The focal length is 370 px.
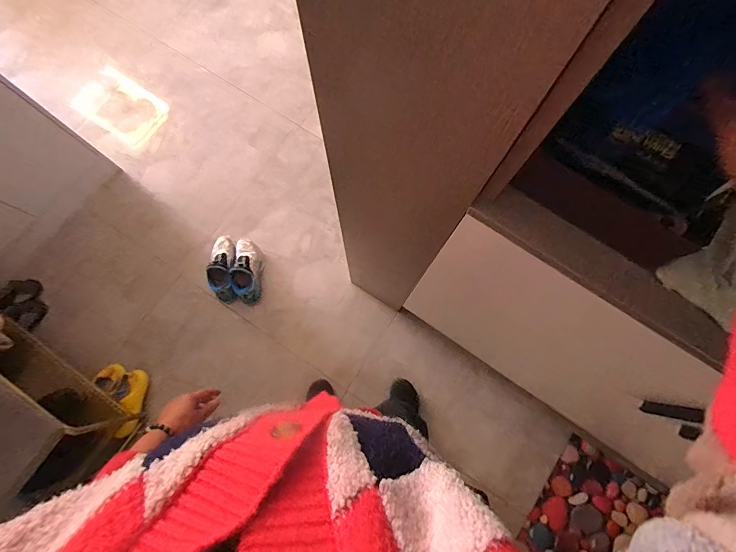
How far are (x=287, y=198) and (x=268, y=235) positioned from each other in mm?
191

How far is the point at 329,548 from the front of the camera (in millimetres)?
215

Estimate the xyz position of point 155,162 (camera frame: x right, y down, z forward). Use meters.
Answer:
(-0.907, -0.486, 1.563)

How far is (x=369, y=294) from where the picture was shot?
139.9 cm

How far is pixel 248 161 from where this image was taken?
1612 mm

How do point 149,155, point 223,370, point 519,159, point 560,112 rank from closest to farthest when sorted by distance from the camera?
point 560,112 → point 519,159 → point 223,370 → point 149,155

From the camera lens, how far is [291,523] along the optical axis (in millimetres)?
227

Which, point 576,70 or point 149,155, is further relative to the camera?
point 149,155

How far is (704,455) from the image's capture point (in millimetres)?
267

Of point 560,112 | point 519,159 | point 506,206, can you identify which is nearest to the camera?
point 560,112

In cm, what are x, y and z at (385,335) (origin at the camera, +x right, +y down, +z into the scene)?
(6.8, 22.4, 138.7)

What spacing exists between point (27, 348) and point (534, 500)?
1817 mm

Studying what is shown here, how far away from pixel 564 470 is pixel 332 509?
1.403 m

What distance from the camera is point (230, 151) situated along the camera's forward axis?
5.396ft

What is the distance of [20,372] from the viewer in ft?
3.787

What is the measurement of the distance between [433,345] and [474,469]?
50.1 centimetres

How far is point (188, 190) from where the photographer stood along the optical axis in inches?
60.96

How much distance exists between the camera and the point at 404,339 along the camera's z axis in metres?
1.392

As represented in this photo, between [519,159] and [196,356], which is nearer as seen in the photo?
[519,159]

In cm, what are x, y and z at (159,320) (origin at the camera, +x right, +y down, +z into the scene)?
(-83.9, 17.7, 147.0)

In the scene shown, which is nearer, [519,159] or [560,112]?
[560,112]

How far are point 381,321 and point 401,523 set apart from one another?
115.4 cm

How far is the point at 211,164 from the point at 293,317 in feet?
2.559
